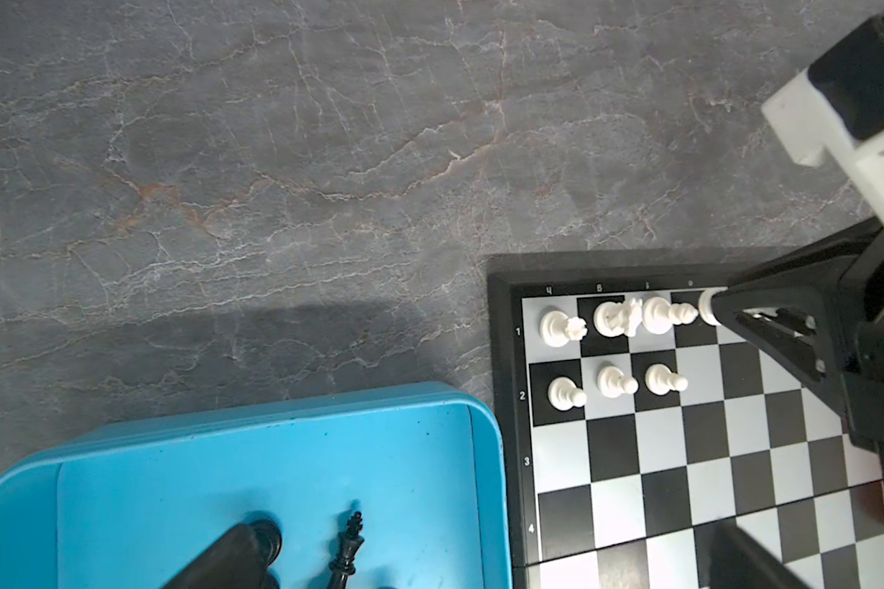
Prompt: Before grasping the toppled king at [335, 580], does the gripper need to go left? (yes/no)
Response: Yes.

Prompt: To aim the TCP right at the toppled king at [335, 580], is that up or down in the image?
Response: Down.

